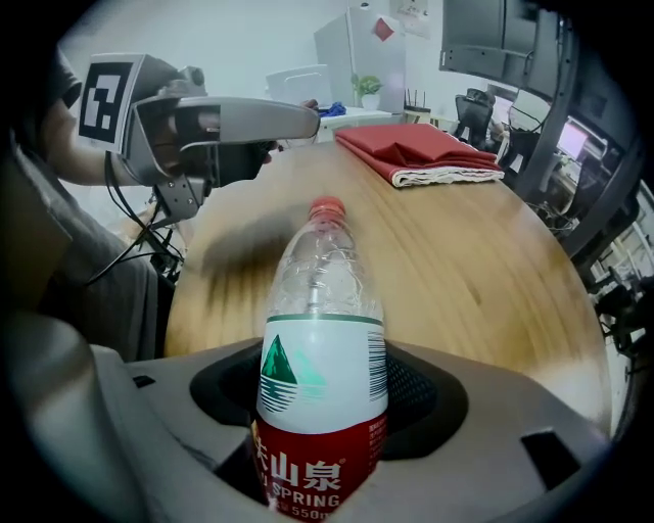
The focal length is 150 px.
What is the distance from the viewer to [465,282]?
120 millimetres

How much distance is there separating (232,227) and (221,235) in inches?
0.86

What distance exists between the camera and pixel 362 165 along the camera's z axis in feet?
0.92

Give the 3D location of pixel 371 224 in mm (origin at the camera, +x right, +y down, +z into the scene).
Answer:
(57, -43, 182)

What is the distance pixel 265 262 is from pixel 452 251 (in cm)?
21.1

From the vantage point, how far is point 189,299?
0.493 ft

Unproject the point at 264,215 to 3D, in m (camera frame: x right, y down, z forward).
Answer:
(-0.093, -0.068, 0.225)

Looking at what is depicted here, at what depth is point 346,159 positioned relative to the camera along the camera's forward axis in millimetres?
308

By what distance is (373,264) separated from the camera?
14.8 centimetres

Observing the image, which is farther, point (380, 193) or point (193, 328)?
point (380, 193)

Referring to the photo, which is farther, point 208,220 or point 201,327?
point 208,220

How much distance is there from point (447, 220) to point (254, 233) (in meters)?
0.26

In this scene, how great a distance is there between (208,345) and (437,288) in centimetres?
22.6

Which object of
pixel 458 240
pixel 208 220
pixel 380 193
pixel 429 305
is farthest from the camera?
pixel 208 220

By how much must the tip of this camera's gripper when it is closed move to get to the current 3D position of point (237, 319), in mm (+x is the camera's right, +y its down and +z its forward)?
(-76, 5, 25)

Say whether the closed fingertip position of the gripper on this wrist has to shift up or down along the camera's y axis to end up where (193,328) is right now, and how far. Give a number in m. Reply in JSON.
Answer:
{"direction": "down", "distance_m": 0.022}

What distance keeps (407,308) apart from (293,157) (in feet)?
1.39

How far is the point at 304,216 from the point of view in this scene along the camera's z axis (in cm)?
20.8

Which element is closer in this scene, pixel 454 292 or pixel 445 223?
pixel 454 292

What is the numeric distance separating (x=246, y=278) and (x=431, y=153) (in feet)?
1.20

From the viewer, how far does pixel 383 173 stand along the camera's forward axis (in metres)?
0.23

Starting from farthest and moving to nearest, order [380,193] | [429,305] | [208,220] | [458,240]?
[208,220] > [380,193] > [458,240] > [429,305]

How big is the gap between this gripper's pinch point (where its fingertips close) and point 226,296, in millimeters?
107

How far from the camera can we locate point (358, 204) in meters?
0.21

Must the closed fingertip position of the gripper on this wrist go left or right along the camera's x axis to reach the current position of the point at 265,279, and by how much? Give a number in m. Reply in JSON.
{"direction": "left", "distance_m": 0.055}

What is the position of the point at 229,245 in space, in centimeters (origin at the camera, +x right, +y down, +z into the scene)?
(-13.2, -1.9, 19.5)

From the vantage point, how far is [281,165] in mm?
339
